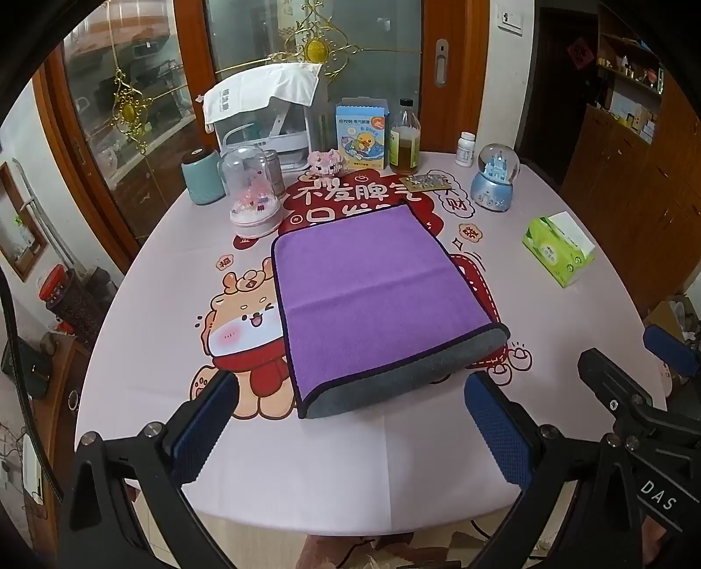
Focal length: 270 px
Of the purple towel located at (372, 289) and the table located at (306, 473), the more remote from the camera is the purple towel.
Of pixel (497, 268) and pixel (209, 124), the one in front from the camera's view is pixel (497, 268).
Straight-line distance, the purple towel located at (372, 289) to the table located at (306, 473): 27.0 cm.
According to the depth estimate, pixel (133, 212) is 94.2 cm from the camera.
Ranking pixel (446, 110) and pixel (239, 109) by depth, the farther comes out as pixel (446, 110).
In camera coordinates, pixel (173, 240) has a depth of 51.8 cm.
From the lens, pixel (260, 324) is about 37.7 cm away.
